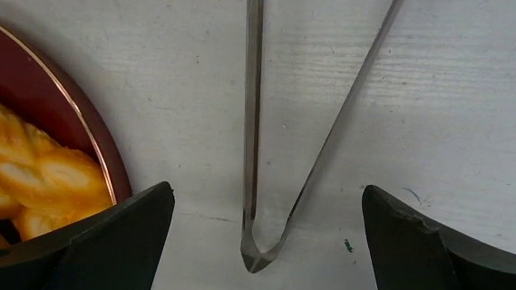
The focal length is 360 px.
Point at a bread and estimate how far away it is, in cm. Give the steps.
Location: (48, 185)
Edges: (11, 219), (57, 142)
Size in the image = sqrt((57 - 11)**2 + (219 - 142)**2) = 90 px
Actual size ~ 5.3 cm
Depth = focal length * actual size / size in the image = 360 * 5.3 / 90 = 21.2 cm
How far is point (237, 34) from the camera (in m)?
0.197
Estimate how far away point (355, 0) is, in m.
0.182
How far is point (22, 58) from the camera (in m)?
0.221
